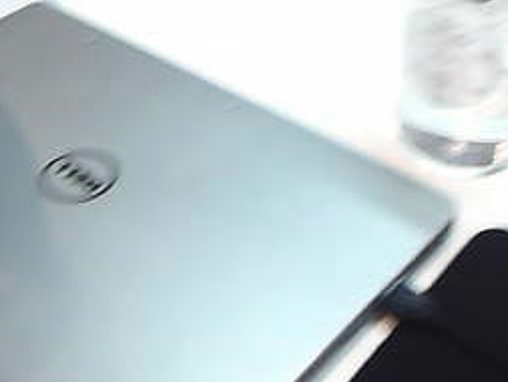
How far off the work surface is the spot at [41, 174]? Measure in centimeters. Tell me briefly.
Its height is 1.7 cm.
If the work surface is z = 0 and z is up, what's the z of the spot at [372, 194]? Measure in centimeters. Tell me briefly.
Its height is 1.6 cm.
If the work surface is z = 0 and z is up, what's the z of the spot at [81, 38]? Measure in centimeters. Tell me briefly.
It's 2.0 cm up.
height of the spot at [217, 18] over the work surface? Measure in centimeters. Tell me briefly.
It's 0.0 cm up.
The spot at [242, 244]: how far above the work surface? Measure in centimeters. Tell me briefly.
It's 1.6 cm up.
